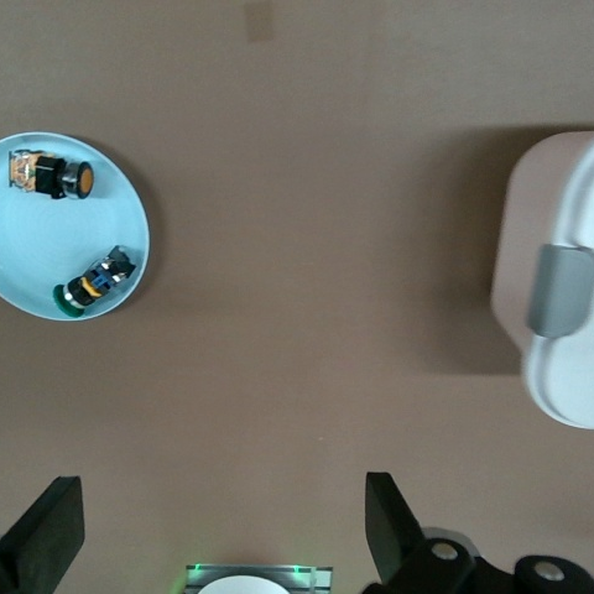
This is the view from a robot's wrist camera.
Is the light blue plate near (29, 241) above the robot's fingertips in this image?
Yes
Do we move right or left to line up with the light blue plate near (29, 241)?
Left
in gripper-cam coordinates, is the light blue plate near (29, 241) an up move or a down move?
Up
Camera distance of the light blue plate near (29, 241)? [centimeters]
Around 48.3 cm
